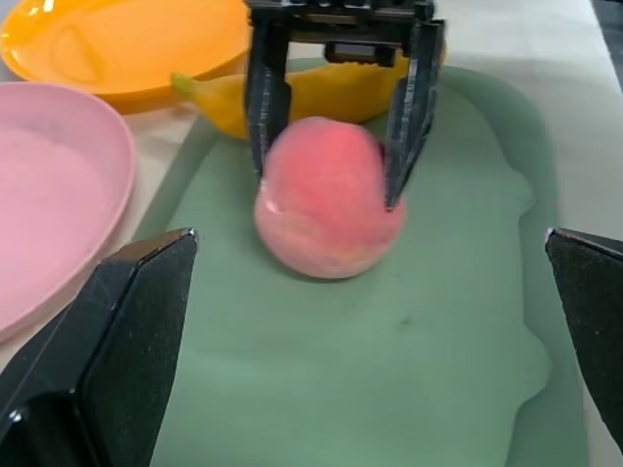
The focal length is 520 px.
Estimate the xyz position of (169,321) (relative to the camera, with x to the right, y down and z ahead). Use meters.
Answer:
(-0.023, 0.014, 0.086)

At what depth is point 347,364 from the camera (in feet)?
0.698

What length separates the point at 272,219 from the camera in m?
0.219

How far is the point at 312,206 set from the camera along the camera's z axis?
0.208 metres

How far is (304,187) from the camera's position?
0.681 ft

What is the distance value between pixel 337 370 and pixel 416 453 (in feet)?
0.143

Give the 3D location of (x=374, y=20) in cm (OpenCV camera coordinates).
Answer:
(2.6, -8.9, 21.4)

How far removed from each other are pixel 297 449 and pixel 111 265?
0.458 feet

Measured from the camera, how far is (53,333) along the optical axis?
6.7cm

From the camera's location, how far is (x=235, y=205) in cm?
27.2

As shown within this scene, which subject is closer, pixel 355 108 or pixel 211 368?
pixel 211 368

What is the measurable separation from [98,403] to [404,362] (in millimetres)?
164

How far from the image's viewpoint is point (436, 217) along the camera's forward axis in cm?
25.7

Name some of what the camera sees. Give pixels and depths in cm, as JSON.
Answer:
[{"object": "dull-green tray", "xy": [489, 337], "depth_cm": 21.4}]

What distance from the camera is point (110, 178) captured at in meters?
0.288

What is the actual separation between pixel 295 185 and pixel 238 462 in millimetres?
106

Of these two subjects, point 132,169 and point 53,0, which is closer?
point 132,169

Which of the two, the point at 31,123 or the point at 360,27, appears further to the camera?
the point at 31,123
